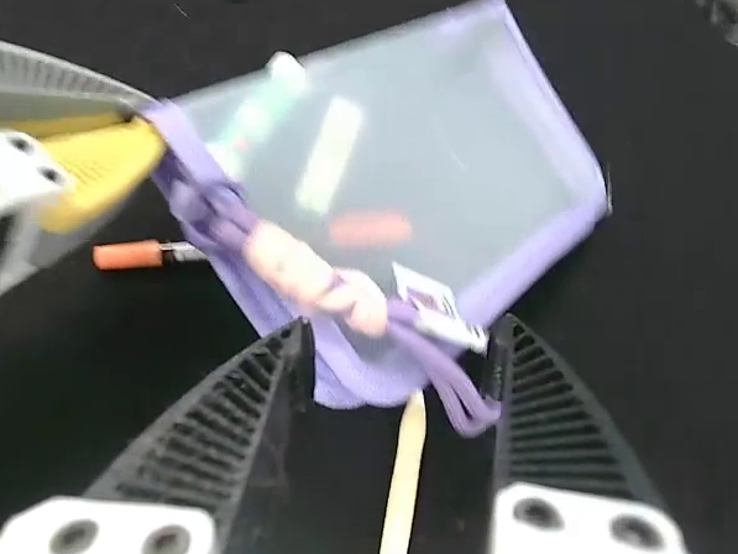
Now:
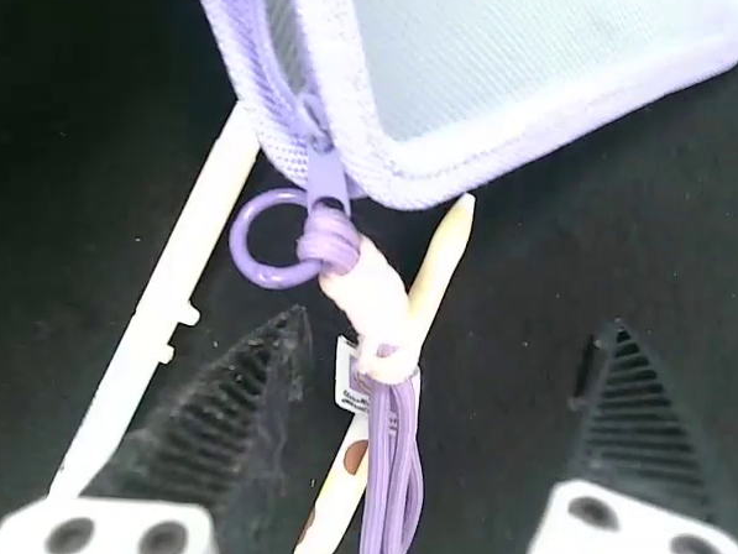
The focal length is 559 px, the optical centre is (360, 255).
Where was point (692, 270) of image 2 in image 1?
[625, 387]
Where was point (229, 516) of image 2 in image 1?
on the gripper
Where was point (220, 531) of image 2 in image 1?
on the gripper
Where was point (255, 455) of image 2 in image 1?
on the gripper
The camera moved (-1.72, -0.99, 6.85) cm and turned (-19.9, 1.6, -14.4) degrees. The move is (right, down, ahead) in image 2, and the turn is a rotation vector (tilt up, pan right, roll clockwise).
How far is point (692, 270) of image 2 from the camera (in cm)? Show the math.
Match in image 1: (625, 387)
Lens distortion: small
Without the rotation = (625, 387) rotated by (19.9, -1.6, 14.4) degrees = (581, 249)
Shift in x = 581 - 692 = -111 px
Pixels from centre = 581 - 360 = 221 px
Depth = (focal length * move right - pixels from centre * move ahead) / shift = (559 * (-1.72) - 221 * 6.85) / (-111) = (-961.48 - 1513.85) / (-111) = -2475.33 / (-111) = 22.3 cm
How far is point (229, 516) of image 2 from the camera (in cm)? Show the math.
Match in image 1: it moves with the camera, so can't triangulate
Depth ~ 8.1 cm
